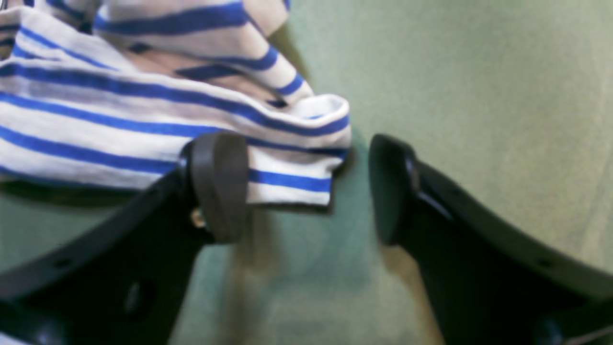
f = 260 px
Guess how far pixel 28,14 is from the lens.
Roughly 10.1 cm from the viewpoint.
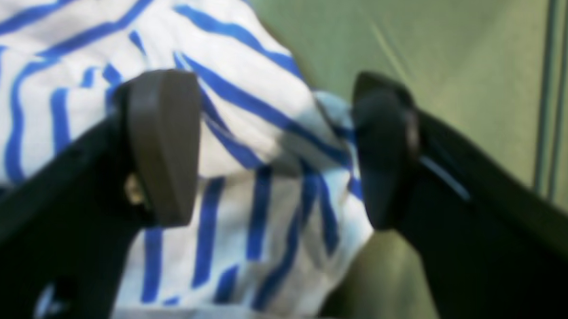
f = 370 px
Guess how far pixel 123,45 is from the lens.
Roughly 14.1 cm from the viewpoint.
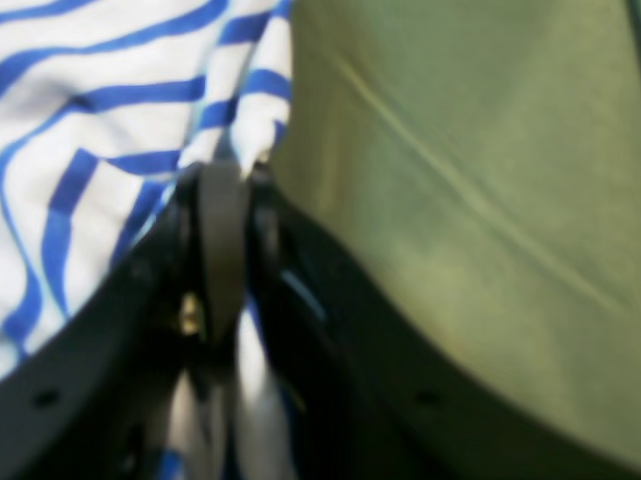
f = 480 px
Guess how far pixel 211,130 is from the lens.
Roughly 11.3 cm from the viewpoint.
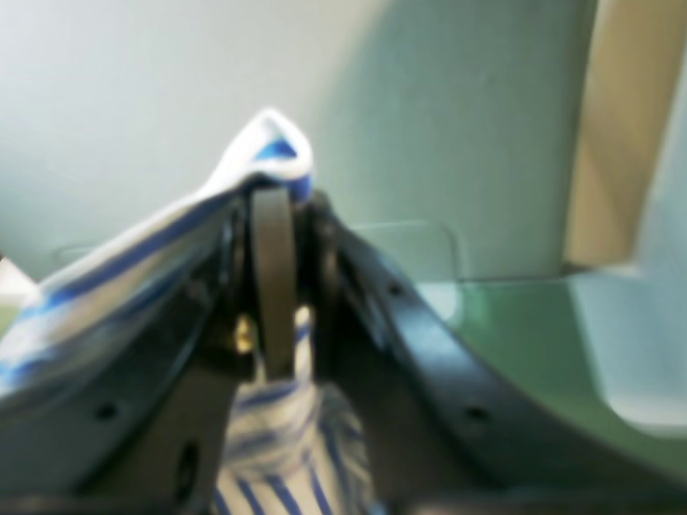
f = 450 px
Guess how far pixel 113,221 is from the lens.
Roughly 50.7 cm from the viewpoint.
